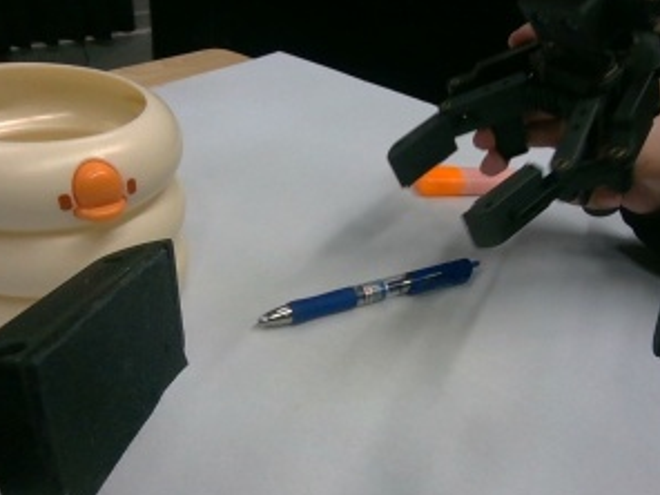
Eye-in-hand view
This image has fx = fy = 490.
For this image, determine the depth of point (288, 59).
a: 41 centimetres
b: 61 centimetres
b
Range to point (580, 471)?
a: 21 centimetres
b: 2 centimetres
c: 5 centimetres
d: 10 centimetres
a
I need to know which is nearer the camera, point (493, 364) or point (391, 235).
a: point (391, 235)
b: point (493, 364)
b
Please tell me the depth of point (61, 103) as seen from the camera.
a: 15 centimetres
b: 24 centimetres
b
